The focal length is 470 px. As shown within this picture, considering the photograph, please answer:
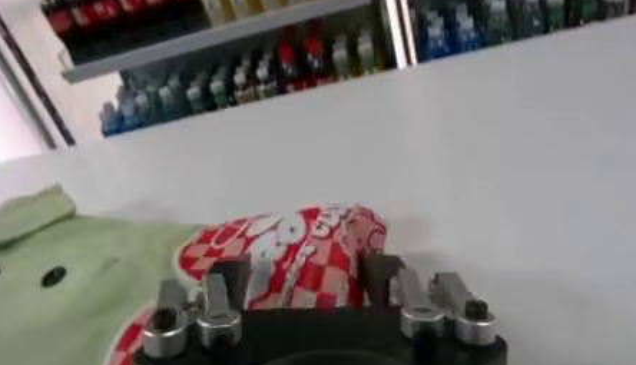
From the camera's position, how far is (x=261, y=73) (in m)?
1.270

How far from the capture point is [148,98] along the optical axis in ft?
4.382

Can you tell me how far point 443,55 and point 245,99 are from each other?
537mm

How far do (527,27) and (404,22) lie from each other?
32.3 centimetres

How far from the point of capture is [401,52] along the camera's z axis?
1131mm

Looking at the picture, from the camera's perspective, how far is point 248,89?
1283 millimetres

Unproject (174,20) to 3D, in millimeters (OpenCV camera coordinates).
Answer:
(-374, -420, 1227)

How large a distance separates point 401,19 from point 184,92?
654mm

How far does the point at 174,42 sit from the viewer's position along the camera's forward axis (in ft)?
3.949

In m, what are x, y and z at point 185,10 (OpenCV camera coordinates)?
(-0.340, -0.441, 1.212)

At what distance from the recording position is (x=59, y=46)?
1.803m

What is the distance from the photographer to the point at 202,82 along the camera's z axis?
1358mm

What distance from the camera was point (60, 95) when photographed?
6.347 ft

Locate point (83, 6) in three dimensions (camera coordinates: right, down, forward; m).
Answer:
(-0.594, -0.446, 1.195)

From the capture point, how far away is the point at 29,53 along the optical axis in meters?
1.837

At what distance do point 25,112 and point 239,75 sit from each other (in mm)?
1190
